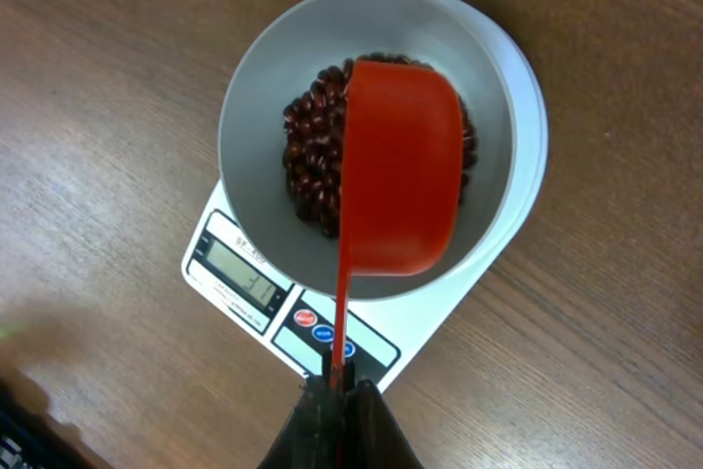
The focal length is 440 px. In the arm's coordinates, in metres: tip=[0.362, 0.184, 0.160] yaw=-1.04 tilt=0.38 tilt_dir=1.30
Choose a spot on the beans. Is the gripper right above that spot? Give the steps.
Beans: pixel (307, 137)
Spot straight below the gripper: (404, 298)
Error right in the picture ≈ -0.054 m
Error up in the picture ≈ 0.066 m
Picture right, in the arm's axes = (cos(yaw), sin(yaw)) = (cos(-1.04), sin(-1.04)) = (0.506, -0.862)
Picture up, in the arm's axes = (-sin(yaw), cos(yaw)) = (0.862, 0.506)
Move = error right × picture right + error up × picture up = -0.054 × (0.506, -0.862) + 0.066 × (0.862, 0.506) = (0.030, 0.080) m
Goal = tip + move = (0.362, 0.184) + (0.030, 0.080) = (0.392, 0.264) m
Distance to move = √(0.030² + 0.080²) = 0.085 m
Lined up (within 0.02 m)? 0.085 ≥ 0.02, so no
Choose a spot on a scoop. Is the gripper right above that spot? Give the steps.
Scoop: pixel (403, 168)
Spot straight below the gripper: (404, 298)
Error right in the picture ≈ 0.009 m
Error up in the picture ≈ 0.051 m
Picture right, in the arm's axes = (cos(yaw), sin(yaw)) = (cos(-1.04), sin(-1.04)) = (0.506, -0.862)
Picture up, in the arm's axes = (-sin(yaw), cos(yaw)) = (0.862, 0.506)
Move = error right × picture right + error up × picture up = 0.009 × (0.506, -0.862) + 0.051 × (0.862, 0.506) = (0.049, 0.018) m
Goal = tip + move = (0.362, 0.184) + (0.049, 0.018) = (0.411, 0.202) m
Distance to move = √(0.049² + 0.018²) = 0.052 m
Lined up (within 0.02 m)? 0.052 ≥ 0.02, so no
